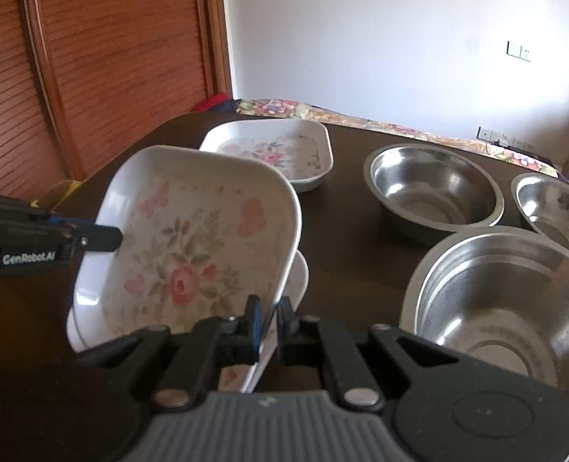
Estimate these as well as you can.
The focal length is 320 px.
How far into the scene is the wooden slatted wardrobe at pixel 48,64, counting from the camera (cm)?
54.7 centimeters
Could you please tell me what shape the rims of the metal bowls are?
The rims of the metal bowls are round.
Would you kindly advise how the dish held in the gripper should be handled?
Keep a steady grip on its edge and lower it gently so that it doesn't knock against the other dishes.
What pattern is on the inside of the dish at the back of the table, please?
A pink floral pattern
